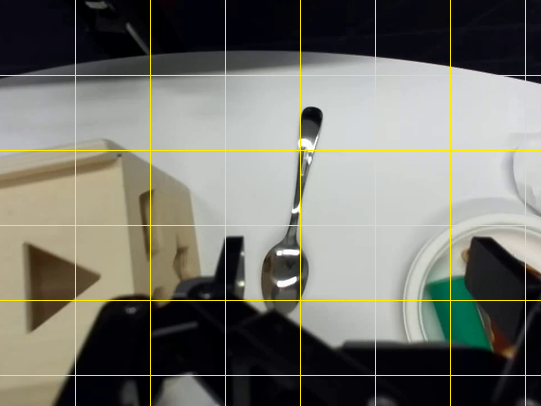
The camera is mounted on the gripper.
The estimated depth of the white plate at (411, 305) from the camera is 31 centimetres.
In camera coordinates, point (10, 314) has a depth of 22 centimetres.
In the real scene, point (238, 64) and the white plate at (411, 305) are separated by 25 centimetres, point to point.
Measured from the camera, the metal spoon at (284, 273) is 33 centimetres away.
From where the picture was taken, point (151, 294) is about 23 centimetres away.
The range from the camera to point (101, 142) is 23 centimetres.
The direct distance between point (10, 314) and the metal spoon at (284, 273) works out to 19 centimetres.
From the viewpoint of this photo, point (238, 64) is 37 centimetres away.
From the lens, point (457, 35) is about 114 centimetres away.
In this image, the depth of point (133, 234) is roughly 22 centimetres.
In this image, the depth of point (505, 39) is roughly 113 centimetres.
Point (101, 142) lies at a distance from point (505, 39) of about 123 centimetres.
